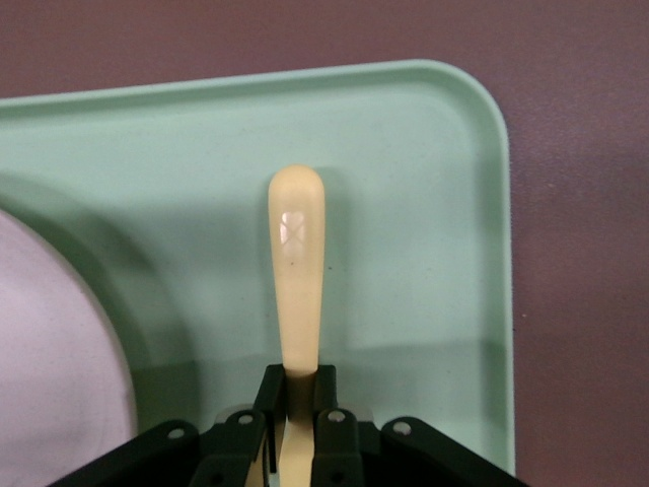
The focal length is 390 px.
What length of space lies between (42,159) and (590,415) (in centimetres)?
25.5

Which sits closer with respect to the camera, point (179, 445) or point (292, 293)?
point (179, 445)

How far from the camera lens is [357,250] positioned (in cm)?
16.0

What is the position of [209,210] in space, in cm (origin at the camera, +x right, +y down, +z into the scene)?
(-4.8, -1.4, 16.1)

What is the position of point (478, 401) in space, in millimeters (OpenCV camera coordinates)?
(63, 66, 164)

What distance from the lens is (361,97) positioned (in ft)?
0.503

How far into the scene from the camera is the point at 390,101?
0.501ft

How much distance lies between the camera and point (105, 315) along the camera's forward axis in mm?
163

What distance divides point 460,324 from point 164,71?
15.9 centimetres

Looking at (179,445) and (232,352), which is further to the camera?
(232,352)

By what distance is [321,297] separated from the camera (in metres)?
0.147

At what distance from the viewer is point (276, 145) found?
0.157 metres

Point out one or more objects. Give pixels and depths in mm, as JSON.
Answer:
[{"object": "tray", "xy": [426, 203], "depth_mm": 156}]

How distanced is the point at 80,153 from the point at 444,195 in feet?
0.492

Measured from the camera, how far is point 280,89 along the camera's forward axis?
15.4cm

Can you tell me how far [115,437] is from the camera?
0.548 ft

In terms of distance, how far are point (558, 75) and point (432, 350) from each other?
12.0 centimetres
